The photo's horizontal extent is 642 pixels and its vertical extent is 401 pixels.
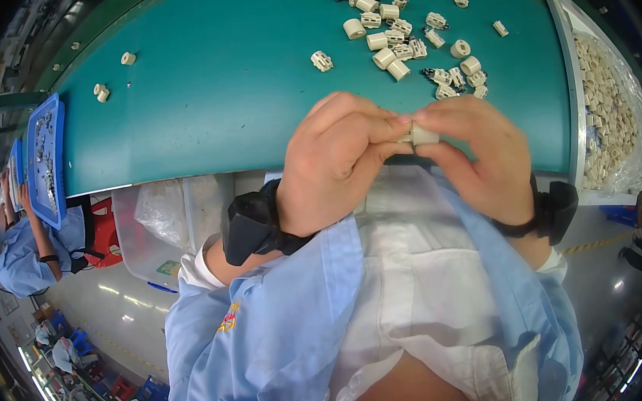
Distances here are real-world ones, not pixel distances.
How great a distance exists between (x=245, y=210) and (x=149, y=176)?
0.798 ft

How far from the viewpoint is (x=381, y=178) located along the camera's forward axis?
297 mm

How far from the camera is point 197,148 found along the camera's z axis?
10.54 inches

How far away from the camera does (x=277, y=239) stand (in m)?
0.18

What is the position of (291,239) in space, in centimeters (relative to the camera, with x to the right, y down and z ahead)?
(-2.5, 3.4, 20.5)

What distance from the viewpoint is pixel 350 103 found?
0.14 metres

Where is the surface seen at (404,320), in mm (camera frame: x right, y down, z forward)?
(62, 88, 150)

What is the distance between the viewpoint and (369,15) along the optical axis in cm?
19.8

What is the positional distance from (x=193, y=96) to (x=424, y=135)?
26.9cm

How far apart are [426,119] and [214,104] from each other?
23.7cm

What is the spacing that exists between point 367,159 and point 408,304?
11.0 cm

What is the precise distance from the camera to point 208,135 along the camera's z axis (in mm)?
262

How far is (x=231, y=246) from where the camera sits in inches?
7.16

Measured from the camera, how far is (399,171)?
0.30m

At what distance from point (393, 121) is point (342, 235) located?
91 millimetres

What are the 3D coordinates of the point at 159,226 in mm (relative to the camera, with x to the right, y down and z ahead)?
(-605, 91, 737)

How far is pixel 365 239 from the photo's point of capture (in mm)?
185
